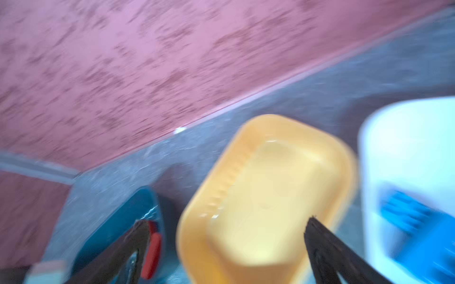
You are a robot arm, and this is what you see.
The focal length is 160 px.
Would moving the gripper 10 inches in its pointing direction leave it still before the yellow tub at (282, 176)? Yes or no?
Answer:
no
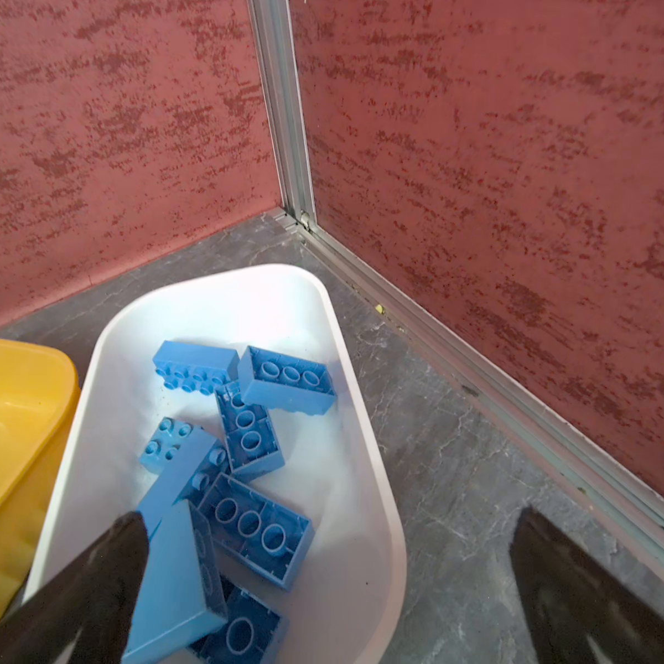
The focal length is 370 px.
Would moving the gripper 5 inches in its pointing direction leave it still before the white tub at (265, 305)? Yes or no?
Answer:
yes
